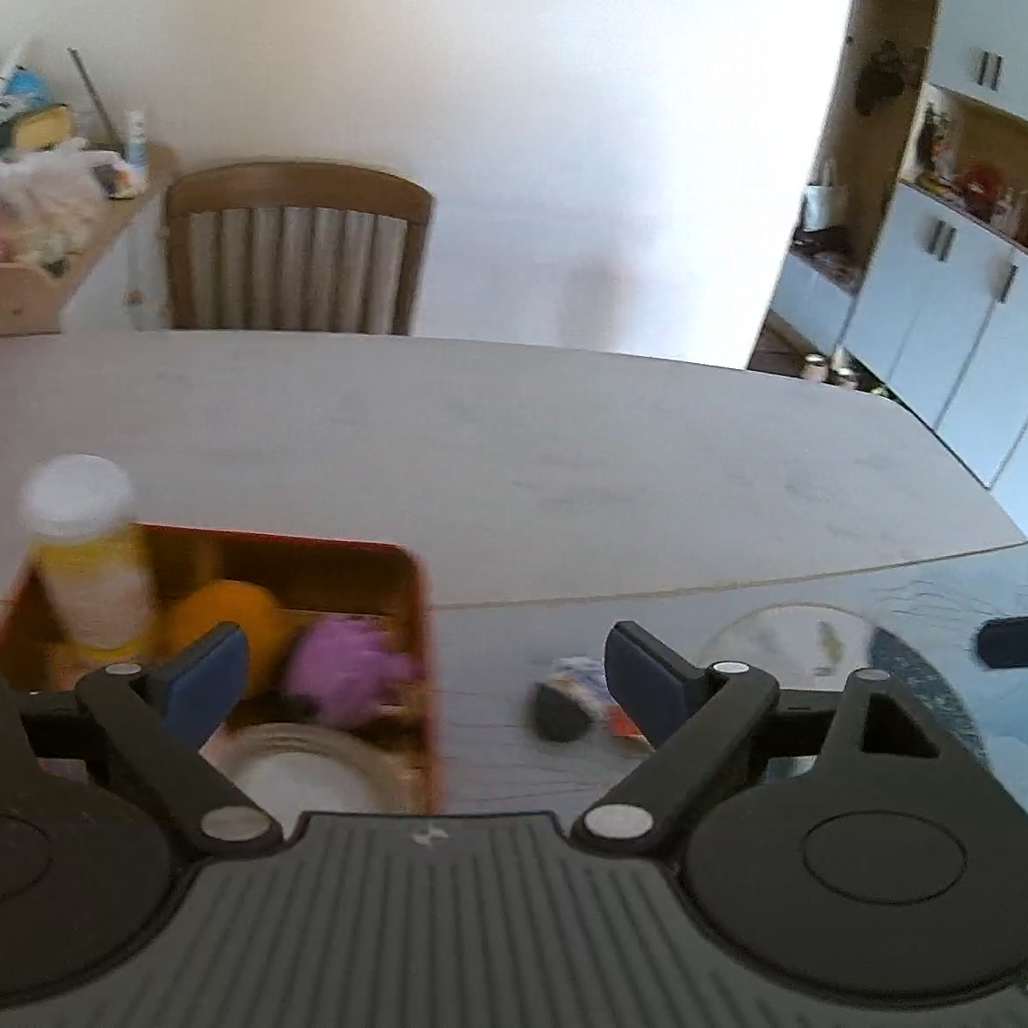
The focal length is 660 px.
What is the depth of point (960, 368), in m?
1.751
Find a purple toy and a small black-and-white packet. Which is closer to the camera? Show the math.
Purple toy: pixel (348, 667), depth ≈ 25.4 cm
Small black-and-white packet: pixel (566, 702), depth ≈ 29.6 cm
Compare the depths: 25.4 < 29.6
Closer: purple toy
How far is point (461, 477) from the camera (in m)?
0.442
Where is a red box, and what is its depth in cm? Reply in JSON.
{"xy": [418, 636], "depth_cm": 26.7}
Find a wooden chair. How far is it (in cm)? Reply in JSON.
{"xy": [300, 252], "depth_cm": 108.3}
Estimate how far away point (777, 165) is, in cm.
113.7
